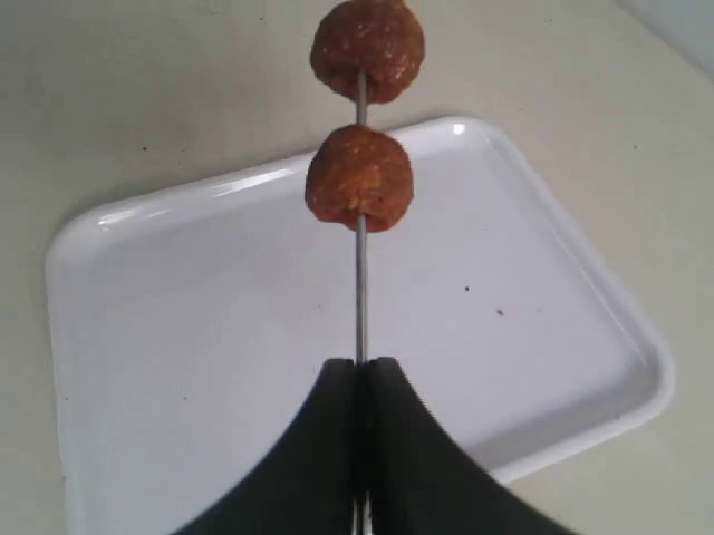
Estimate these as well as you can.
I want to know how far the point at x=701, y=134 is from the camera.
It's roughly 13.8 inches from the lens.
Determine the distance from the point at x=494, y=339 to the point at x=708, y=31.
That's roughly 11.0 inches.
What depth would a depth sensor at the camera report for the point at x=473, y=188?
Depth: 12.4 inches.
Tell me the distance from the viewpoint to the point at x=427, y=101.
Maybe 14.1 inches.
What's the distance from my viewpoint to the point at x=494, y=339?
Looks like 10.4 inches.
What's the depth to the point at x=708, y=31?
Its depth is about 14.7 inches.
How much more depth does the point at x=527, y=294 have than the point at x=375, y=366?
Close to 6.5 inches.
